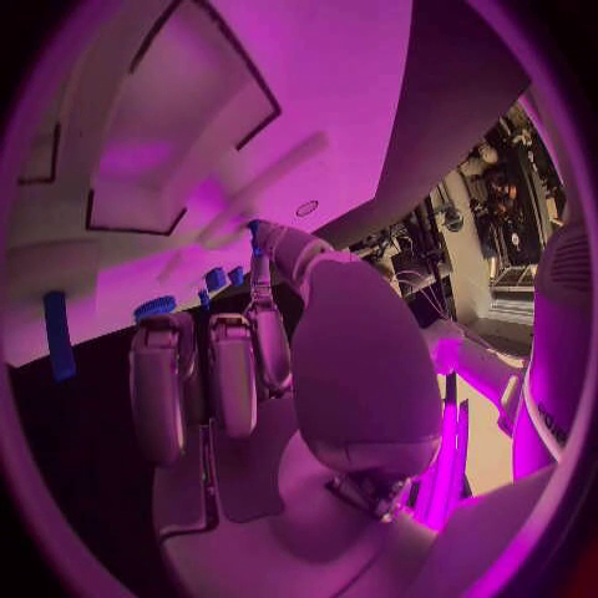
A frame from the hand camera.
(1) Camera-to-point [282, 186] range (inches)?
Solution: Roughly 3.9 in.
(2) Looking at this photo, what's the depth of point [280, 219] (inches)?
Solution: Roughly 5.7 in.
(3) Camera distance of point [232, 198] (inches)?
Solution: Roughly 3.6 in.
